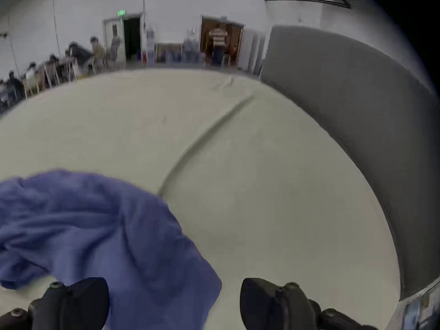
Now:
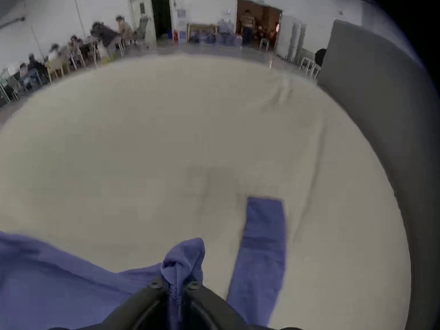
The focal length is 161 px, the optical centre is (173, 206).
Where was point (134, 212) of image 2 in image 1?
[125, 120]
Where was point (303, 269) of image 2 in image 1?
[231, 137]
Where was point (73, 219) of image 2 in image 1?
[83, 130]
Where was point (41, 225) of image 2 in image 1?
[56, 139]
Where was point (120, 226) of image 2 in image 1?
[116, 126]
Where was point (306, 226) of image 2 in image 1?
[228, 123]
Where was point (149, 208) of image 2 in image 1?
[133, 118]
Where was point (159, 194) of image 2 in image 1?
[138, 114]
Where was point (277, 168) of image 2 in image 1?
[207, 104]
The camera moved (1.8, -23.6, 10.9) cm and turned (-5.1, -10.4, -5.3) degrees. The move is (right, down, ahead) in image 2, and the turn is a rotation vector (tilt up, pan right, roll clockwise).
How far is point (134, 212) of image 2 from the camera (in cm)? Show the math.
In image 1: (125, 120)
Lens distortion: too large to triangulate
Depth ≈ 20.5 cm
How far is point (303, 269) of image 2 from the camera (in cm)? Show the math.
In image 1: (231, 137)
Lens distortion: too large to triangulate
Depth ≈ 15.2 cm
